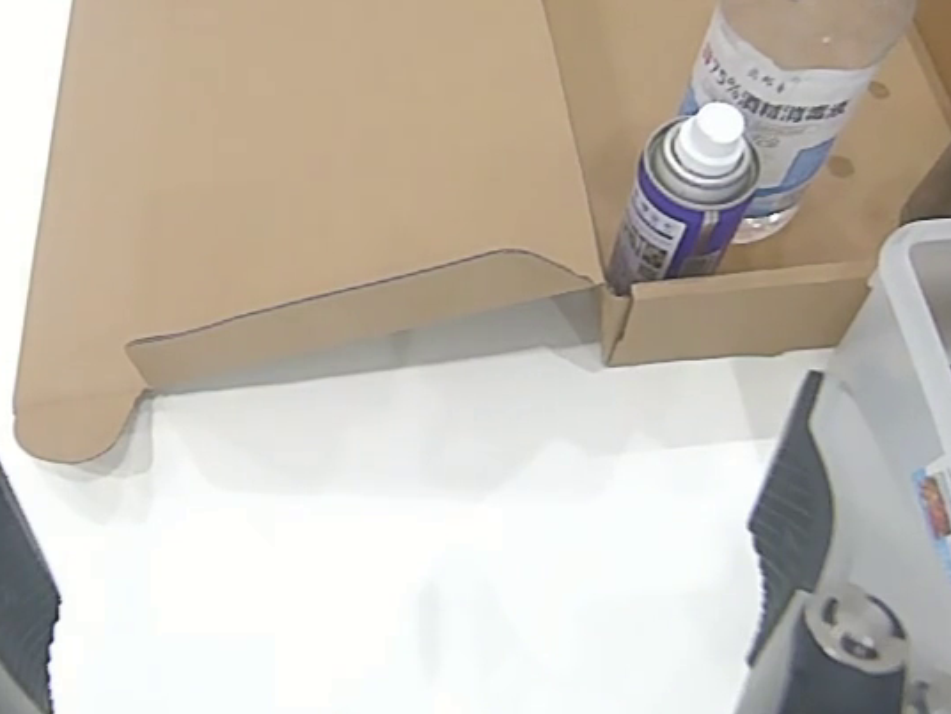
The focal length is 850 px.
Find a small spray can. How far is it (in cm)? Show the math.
Pixel: (699, 167)
Endpoints: (635, 187), (740, 218)
Size in the image = sqrt((740 - 635)^2 + (218 - 187)^2) = 109 px
Actual size ≈ 4.0 cm
Distance from the camera = focal length * actual size / size in the image = 850 * 4.0 / 109 = 31.2 cm
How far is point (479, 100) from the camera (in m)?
0.386
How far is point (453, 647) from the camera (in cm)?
33.7
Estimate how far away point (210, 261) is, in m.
0.401
